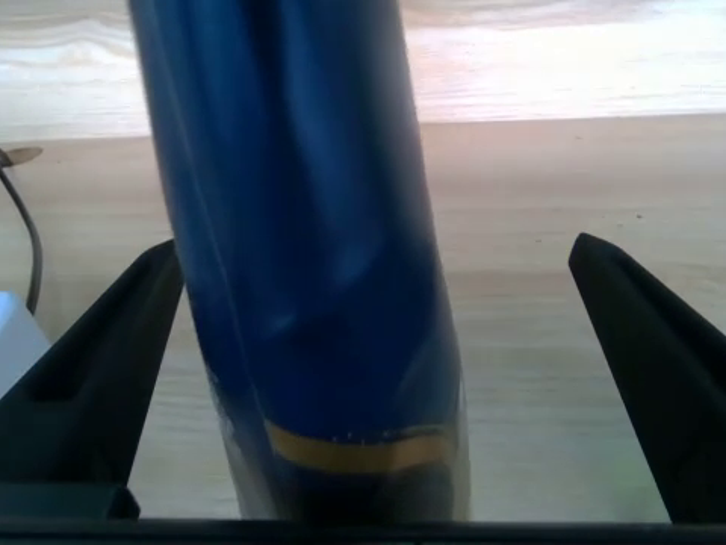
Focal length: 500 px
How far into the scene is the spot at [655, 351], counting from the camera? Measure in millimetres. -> 92
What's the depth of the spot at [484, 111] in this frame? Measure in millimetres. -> 412
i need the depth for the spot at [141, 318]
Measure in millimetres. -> 92
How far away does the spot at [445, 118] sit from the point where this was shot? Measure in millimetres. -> 421
